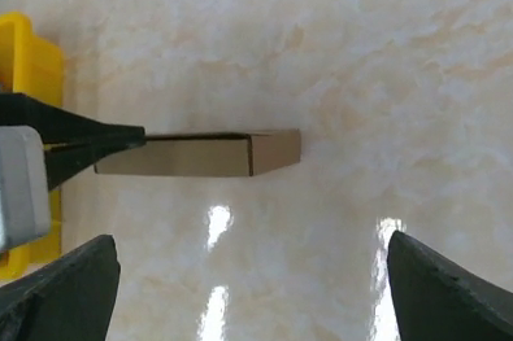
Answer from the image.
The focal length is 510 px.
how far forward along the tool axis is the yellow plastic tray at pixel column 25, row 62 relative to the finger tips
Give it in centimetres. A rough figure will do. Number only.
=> 29
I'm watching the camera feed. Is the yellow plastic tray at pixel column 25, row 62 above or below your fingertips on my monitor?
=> above
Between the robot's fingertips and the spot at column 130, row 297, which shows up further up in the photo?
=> the robot's fingertips
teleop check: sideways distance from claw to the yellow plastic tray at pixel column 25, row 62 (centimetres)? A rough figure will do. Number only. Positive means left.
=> 21
